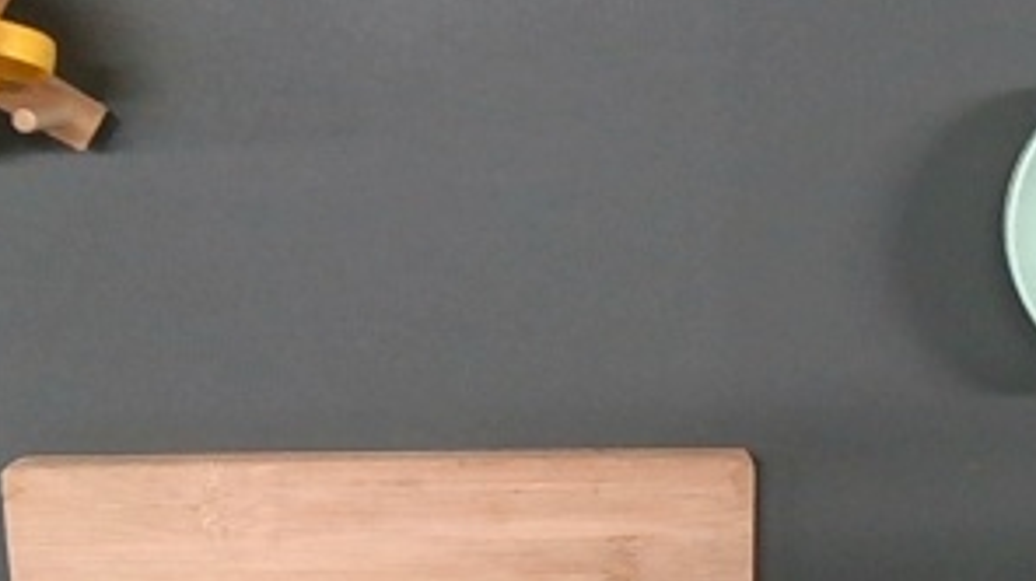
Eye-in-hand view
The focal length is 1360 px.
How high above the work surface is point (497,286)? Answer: It's 0.0 cm up.
